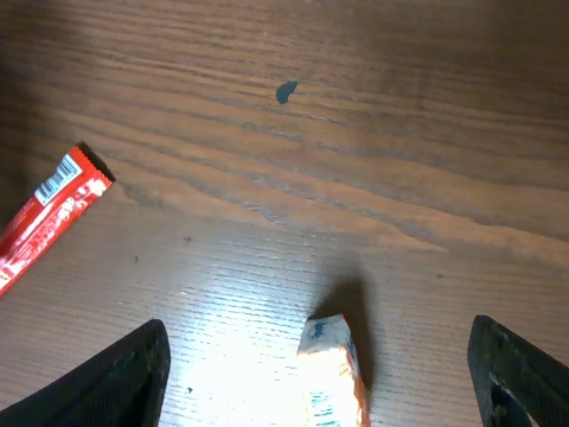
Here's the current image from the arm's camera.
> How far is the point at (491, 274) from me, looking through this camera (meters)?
0.225 m
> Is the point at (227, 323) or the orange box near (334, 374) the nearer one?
the orange box near (334, 374)
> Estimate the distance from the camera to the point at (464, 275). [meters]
0.227 m
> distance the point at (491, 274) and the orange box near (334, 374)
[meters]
0.115 m
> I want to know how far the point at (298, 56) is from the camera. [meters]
0.237 m
